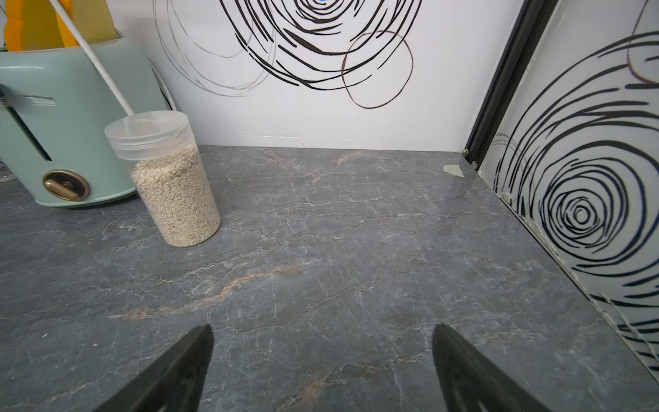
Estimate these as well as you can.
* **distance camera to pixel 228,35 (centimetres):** 38.9
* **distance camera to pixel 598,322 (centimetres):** 20.3
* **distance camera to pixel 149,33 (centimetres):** 38.9
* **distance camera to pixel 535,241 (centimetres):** 27.1
